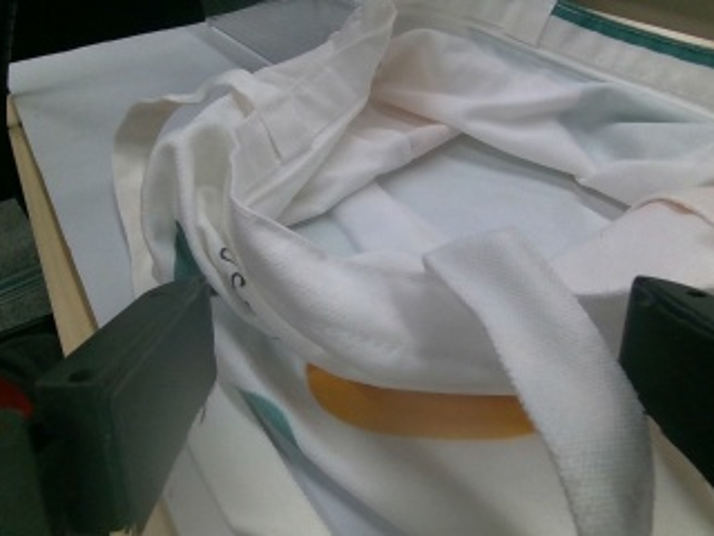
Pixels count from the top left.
> From where this photo was taken, how far away is the spot at pixel (563, 79)? No need to be exact.
29 cm
> Quick one: depth of the bag handle at (556, 369)? No need to be exact.
8 cm
> Which of the spot at pixel (512, 300) or the spot at pixel (97, 85) is the shorter distance from the camera?
the spot at pixel (512, 300)
> How far does the camera sit from the spot at pixel (23, 228)? No need to be exact.
135 cm
> Which one is closer to the lens, the spot at pixel (552, 59) or the spot at pixel (92, 56), in this image?
the spot at pixel (552, 59)
